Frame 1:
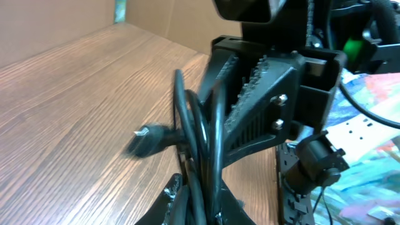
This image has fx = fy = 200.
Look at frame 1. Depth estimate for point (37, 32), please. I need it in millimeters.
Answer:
Close to 559 mm.
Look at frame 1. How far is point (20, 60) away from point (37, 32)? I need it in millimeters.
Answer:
I get 91 mm.
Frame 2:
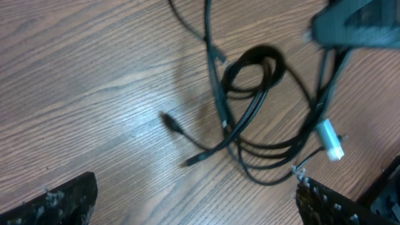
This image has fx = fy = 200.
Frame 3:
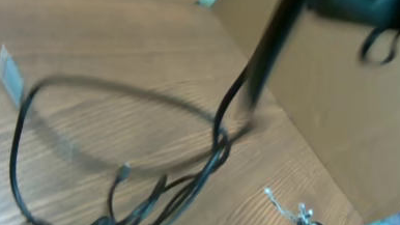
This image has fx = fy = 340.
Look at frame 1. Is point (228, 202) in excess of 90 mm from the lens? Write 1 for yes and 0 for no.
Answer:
0
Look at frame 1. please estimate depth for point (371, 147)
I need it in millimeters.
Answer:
Close to 358 mm.
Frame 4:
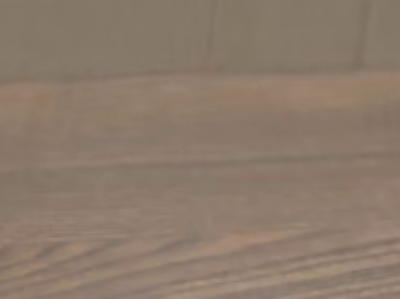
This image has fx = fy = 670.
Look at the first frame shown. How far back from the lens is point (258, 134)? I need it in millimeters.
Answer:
Its depth is about 136 mm.
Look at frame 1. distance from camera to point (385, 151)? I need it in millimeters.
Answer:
Approximately 1006 mm.
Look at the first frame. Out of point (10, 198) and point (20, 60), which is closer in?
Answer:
Point (10, 198) is in front.
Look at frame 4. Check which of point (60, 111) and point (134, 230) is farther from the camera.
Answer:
Point (60, 111) is the farther one.
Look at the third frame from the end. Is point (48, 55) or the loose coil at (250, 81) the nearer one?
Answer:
Closer: point (48, 55)
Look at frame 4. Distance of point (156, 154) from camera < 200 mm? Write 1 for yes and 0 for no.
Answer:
0
